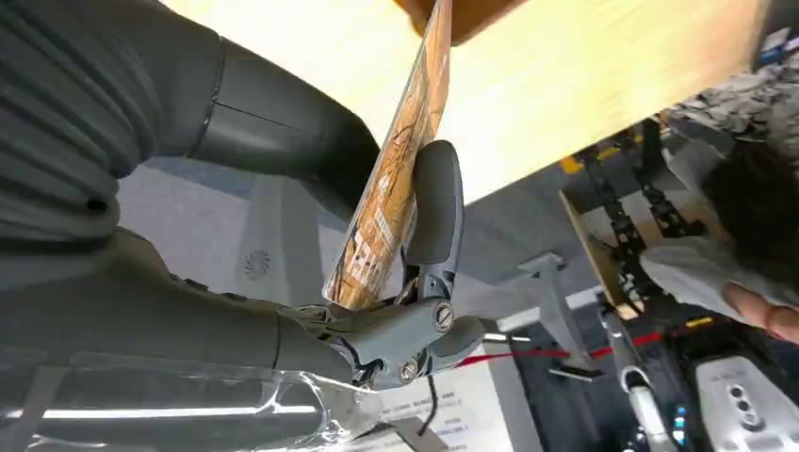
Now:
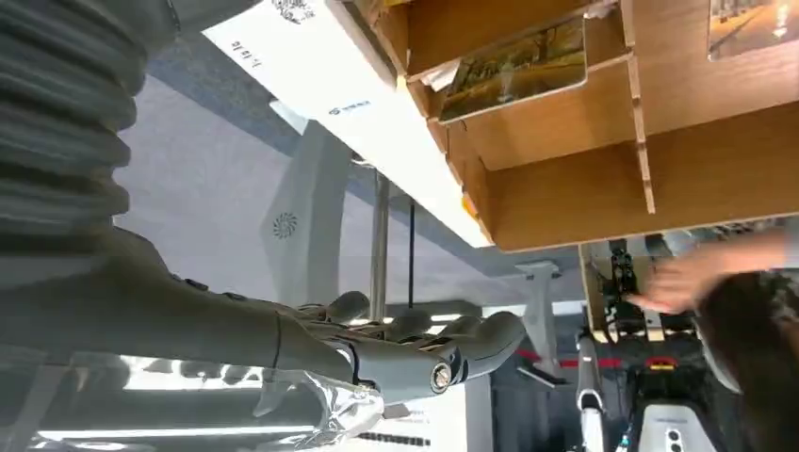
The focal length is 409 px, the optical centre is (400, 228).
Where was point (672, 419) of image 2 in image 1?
[728, 374]
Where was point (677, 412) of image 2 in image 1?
[732, 365]
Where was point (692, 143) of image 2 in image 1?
out of view
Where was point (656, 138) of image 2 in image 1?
out of view
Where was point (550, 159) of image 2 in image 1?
out of view
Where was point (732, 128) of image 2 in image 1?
out of view
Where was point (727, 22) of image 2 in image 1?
out of view
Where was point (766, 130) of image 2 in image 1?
out of view
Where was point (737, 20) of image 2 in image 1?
out of view
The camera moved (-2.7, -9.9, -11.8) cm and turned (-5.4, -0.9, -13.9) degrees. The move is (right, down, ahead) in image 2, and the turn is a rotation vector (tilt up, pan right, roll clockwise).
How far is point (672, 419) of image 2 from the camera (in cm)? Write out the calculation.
Match in image 1: (728, 374)
Lens distortion: small
Without the rotation = (728, 374) rotated by (5.4, 0.9, 13.9) degrees = (687, 406)
Shift in x = 687 − 672 = 15 px
Pixels from centre = 687 − 400 = 287 px
Depth = (focal length × move right − pixels from centre × move ahead) / shift = (409 × (-2.7) − 287 × (-11.8)) / 15 = (-1104.3 − (-3386.6)) / 15 = 2282.3 / 15 = 152.2 cm
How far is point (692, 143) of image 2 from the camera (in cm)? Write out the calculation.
Match in image 1: out of view, so can't triangulate
Estimated depth ≈ 23.8 cm
